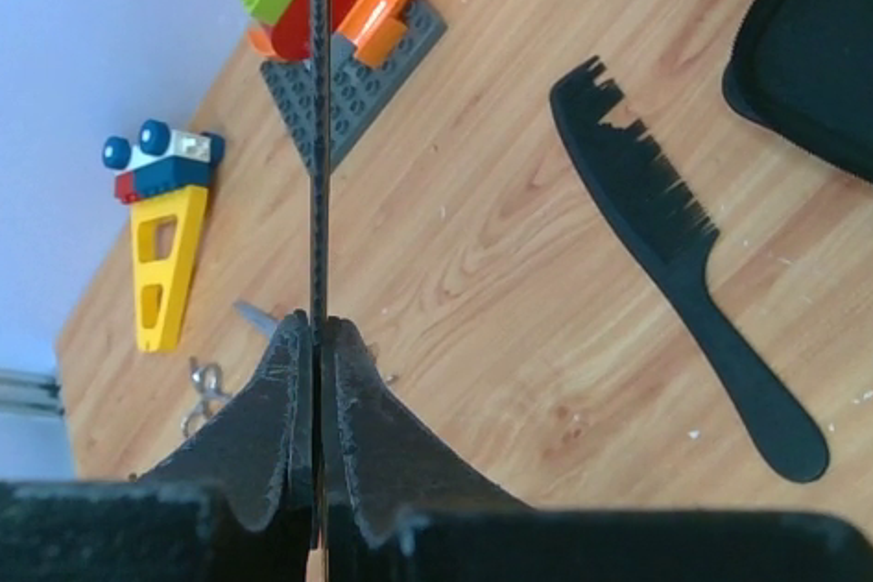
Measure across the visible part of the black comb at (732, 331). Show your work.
True size ≈ 20.1 cm
Opposite edges: (565, 77), (824, 470)
Apparent size = √((824 − 565)² + (470 − 77)²) = 471 px
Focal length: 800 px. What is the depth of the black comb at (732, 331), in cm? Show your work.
Depth = focal length × true size / apparent size = 800 × 20.1 / 471 = 34.1 cm
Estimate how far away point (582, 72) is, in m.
0.379
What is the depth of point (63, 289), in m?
0.764
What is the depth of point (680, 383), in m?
0.309
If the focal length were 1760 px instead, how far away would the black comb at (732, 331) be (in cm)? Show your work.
Depth = focal length × true size / apparent size = 1760 × 20.1 / 471 = 75.1 cm
